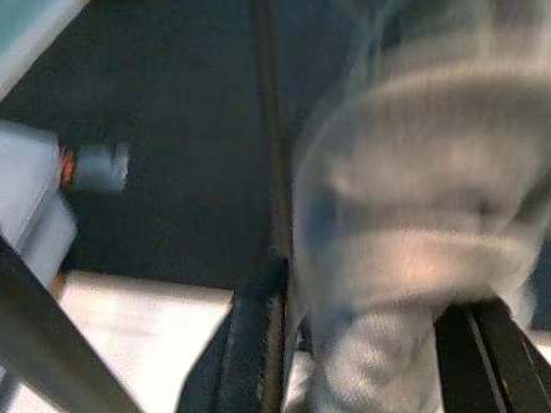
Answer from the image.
Looking through the camera, pixel x=460, y=142 is about 7.5 cm away.
The depth of pixel x=373, y=214 is 8.1 cm.
In this image, the depth of pixel x=480, y=233 is roughly 7.6 cm.
The distance between the camera and pixel x=416, y=90 comes out to 7.5 cm.
The distance of pixel x=373, y=214 from pixel x=429, y=343 is about 2.4 cm.
Pixel x=429, y=343 lies at roughly 8.2 cm from the camera.
The distance between the lens and pixel x=363, y=393 is 8.0 cm.
